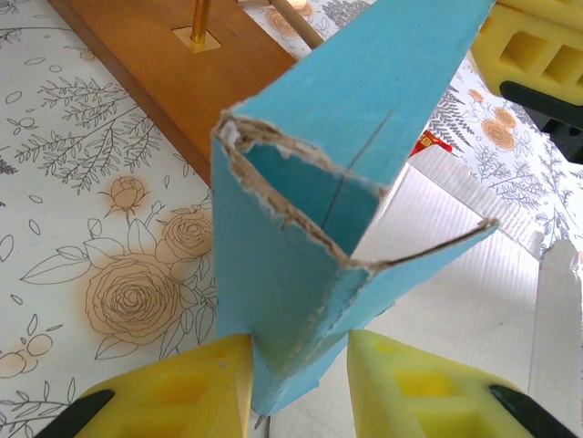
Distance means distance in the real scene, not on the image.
Going straight from pixel (481, 121) to pixel (146, 132) covers 12.7 inches.
From the viewpoint of this photo, pixel (201, 382) is 2.8 inches away.
Of the pair pixel (494, 105) and pixel (540, 302), the one farther out is pixel (494, 105).
Between pixel (481, 121) and pixel (436, 382), the one lying at greater depth is pixel (481, 121).
The camera is separated from pixel (146, 132) by 8.2 inches.
Looking through the camera, pixel (398, 36) is about 3.0 inches away.
The direct distance between pixel (436, 382) and pixel (540, 302) works out to 9.2 inches.
Going straight from pixel (494, 105) to pixel (201, 382) covers 17.0 inches.
